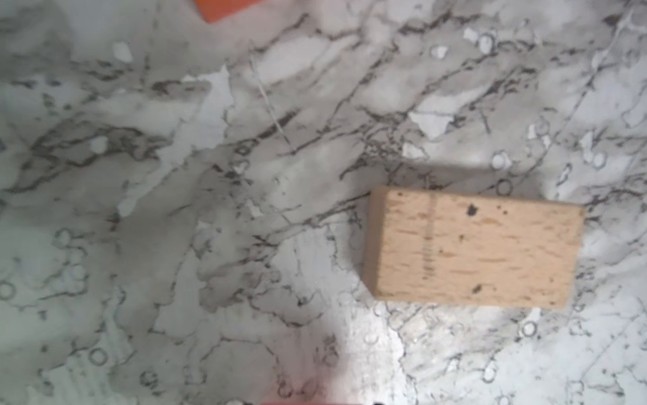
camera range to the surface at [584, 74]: 4.3 inches
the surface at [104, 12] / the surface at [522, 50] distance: 4.6 inches
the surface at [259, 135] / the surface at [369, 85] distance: 1.4 inches
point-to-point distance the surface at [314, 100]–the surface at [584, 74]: 3.3 inches
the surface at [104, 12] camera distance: 3.5 inches
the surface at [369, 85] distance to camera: 4.0 inches
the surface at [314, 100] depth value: 3.9 inches
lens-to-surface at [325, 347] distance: 4.2 inches
